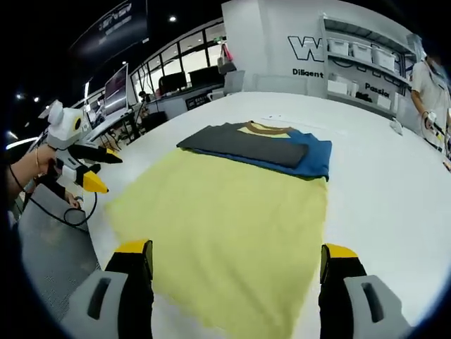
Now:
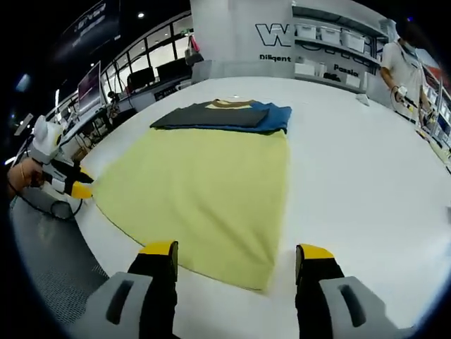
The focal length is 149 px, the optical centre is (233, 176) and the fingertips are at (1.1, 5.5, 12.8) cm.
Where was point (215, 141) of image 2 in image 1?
[247, 179]
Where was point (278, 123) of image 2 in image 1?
[319, 165]
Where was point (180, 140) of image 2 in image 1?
[207, 169]
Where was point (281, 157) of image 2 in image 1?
[320, 213]
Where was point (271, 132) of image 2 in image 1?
[311, 178]
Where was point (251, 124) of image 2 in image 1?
[289, 164]
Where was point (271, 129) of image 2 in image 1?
[312, 175]
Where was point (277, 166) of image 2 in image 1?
[314, 227]
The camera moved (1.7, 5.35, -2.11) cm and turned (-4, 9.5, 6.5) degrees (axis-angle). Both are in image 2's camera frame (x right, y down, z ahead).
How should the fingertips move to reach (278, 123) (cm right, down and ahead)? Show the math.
Same point in image 1: (319, 165)
Lens distortion: too large to triangulate
Depth by eye ≈ 27.1 cm
Right of the camera ≈ 8.8 cm
Down from the camera ≈ -10.6 cm
From the fingertips = (right, down, depth) - fingertips = (8.8, -10.6, 27.1) - (1.1, 5.5, 12.8) = (7.7, -16.1, 14.3) cm
Would the fingertips close on that exact spot? no
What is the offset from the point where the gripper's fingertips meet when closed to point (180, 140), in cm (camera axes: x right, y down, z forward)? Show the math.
Same point in image 1: (207, 169)
Lens distortion: too large to triangulate
Depth by eye ≈ 27.7 cm
Right of the camera ≈ -10.6 cm
Down from the camera ≈ -7.2 cm
From the fingertips = (right, down, depth) - fingertips = (-10.6, -7.2, 27.7) - (1.1, 5.5, 12.8) = (-11.7, -12.7, 14.9) cm
Would the fingertips close on that exact spot? no
